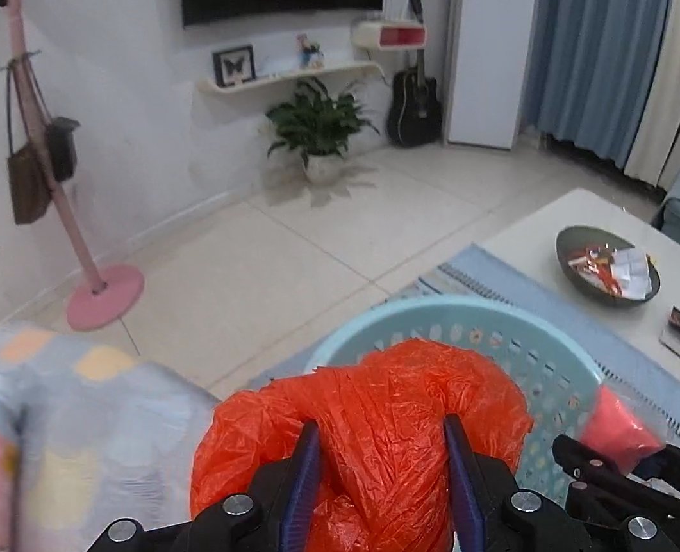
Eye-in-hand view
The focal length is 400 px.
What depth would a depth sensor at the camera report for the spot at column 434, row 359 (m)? 0.15
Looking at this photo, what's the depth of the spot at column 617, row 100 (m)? 1.80
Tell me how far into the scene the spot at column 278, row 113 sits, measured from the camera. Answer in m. 1.74
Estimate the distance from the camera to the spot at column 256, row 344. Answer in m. 1.19
